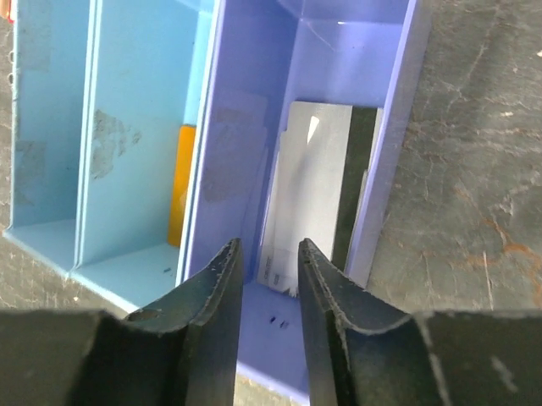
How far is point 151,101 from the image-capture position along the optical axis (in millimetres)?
217

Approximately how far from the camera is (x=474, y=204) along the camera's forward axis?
0.574 ft

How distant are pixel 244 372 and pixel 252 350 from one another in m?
0.012

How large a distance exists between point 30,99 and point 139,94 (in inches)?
3.05

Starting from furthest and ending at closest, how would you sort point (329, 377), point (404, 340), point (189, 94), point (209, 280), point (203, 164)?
point (189, 94) > point (203, 164) > point (209, 280) > point (329, 377) > point (404, 340)

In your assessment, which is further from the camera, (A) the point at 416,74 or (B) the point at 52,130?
(B) the point at 52,130

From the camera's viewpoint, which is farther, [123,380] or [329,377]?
[329,377]

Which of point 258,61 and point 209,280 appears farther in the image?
point 258,61

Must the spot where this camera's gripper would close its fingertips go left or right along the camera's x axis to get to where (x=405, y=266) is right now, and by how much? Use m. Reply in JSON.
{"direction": "right", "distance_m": 0.072}

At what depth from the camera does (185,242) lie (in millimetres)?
166

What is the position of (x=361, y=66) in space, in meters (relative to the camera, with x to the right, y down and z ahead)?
(0.047, -0.070, 0.188)

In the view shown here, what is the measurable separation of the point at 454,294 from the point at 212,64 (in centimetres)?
16.0

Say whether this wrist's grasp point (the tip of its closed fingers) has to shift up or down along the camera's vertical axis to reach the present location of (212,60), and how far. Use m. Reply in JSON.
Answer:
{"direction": "up", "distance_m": 0.075}

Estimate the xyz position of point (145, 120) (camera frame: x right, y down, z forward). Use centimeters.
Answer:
(-7.4, -4.9, 21.7)

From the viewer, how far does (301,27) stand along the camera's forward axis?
198 millimetres

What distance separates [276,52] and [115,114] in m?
0.093

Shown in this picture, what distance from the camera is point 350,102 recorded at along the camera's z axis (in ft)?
0.631

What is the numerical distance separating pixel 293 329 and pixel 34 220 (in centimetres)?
19.1

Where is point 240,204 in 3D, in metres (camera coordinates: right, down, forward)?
(-0.016, 0.001, 0.195)

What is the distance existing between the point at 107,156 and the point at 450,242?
18.7 cm

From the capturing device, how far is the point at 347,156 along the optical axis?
193mm

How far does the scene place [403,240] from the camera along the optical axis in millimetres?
193

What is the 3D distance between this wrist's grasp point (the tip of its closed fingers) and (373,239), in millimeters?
56

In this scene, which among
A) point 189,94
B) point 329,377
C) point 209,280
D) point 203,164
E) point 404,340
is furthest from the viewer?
point 189,94

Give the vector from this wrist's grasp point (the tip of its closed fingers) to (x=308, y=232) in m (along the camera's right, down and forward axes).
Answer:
(0.022, 0.000, 0.060)

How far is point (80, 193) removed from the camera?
19.9cm

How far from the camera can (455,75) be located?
6.79 inches
